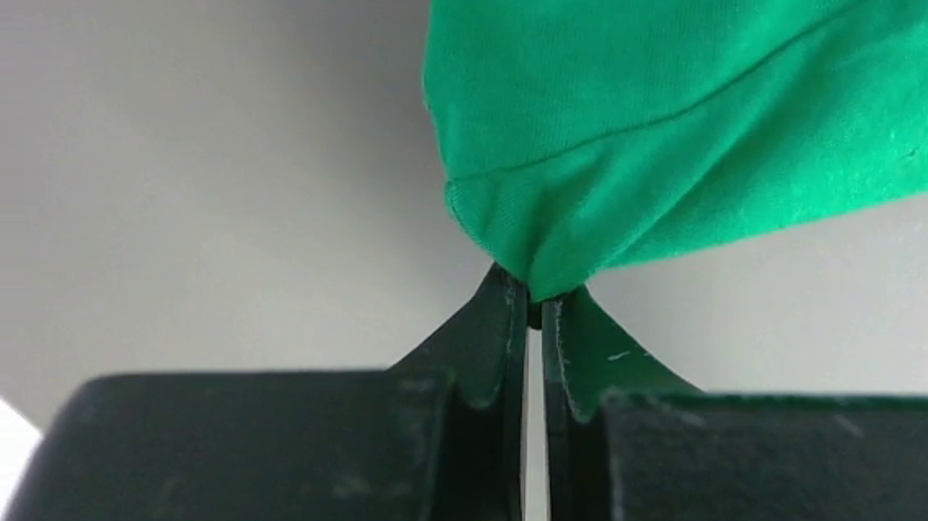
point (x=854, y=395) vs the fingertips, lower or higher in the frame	Lower.
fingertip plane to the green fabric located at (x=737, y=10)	2.0 centimeters.
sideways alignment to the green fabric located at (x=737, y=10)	3.7 centimeters to the right.
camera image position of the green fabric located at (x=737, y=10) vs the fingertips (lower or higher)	Higher.
